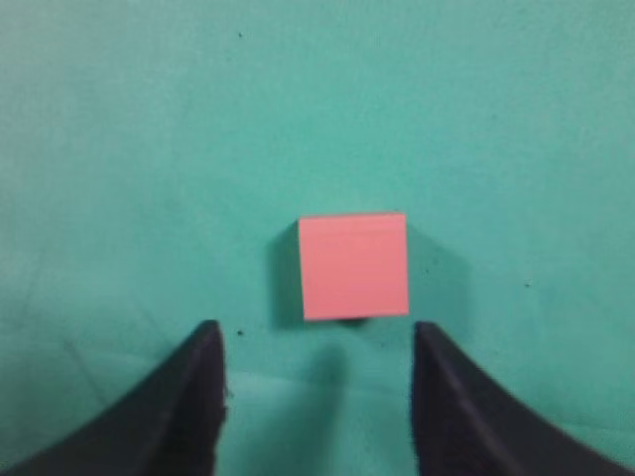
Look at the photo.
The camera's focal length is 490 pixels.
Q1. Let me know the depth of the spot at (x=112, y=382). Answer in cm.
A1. 19.4 centimetres.

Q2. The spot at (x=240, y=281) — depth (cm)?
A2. 19.2 centimetres.

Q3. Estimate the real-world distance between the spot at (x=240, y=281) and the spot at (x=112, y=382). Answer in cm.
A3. 6.5 centimetres.

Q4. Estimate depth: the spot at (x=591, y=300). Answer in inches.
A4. 7.6 inches.

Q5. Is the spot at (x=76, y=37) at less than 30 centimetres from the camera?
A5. Yes.

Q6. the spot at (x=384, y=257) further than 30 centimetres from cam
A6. No.

